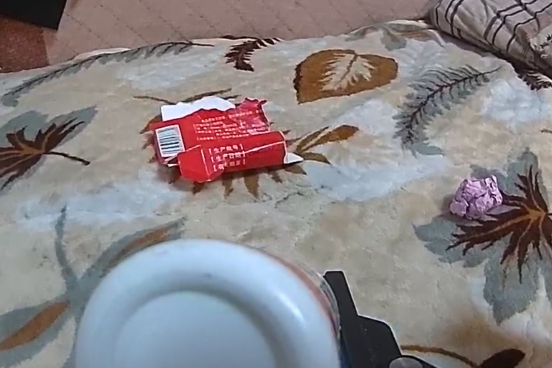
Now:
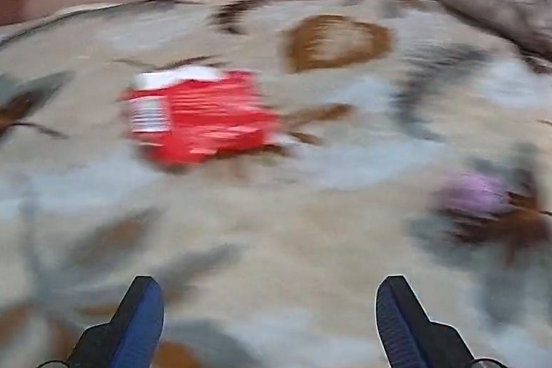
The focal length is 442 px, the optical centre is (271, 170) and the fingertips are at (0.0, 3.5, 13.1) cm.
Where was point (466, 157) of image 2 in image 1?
[468, 167]
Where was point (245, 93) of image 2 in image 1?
[258, 120]
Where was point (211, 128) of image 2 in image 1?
[228, 151]
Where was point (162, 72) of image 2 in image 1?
[182, 104]
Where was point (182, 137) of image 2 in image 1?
[201, 159]
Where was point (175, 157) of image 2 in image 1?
[196, 177]
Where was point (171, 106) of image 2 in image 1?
[191, 133]
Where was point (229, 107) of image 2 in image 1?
[244, 132]
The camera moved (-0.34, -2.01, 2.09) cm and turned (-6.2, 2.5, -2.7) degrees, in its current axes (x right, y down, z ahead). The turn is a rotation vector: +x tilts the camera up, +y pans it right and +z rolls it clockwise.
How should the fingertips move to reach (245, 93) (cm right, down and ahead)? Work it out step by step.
Match in image 1: (258, 120)
Lens distortion: small
Corrected for the turn = (258, 120) rotated by (6.2, -2.5, 2.7) degrees = (242, 70)
Shift in y = 70 - 93 = -23 px
Pixels from centre = 70 - 170 = -100 px
Depth = (focal length · move down - pixels from centre · move ahead) / shift = (442 · (-2.01) - (-100) · 2.09) / (-23) = (-888.42 - (-209)) / (-23) = -679.42 / (-23) = 29.5 cm
Right of the camera = (x - centre x) · depth / focal length = (245 - 271) · 29.5 / 442 = -1.7 cm
Down from the camera = (y - centre y) · depth / focal length = (93 - 170) · 29.5 / 442 = -5.1 cm
From the fingertips = (right, down, depth) - fingertips = (-1.7, -5.1, 29.5) - (0.0, 3.5, 13.1) = (-1.7, -8.6, 16.4) cm
Is that point where the fingertips would close? no
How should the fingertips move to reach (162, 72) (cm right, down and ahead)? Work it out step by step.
Match in image 1: (182, 104)
Lens distortion: too large to triangulate
Depth by eye ≈ 30.2 cm
Right of the camera ≈ -7.7 cm
Down from the camera ≈ -7.0 cm
From the fingertips = (right, down, depth) - fingertips = (-7.7, -7.0, 30.2) - (0.0, 3.5, 13.1) = (-7.7, -10.5, 17.1) cm
Is that point where the fingertips would close? no
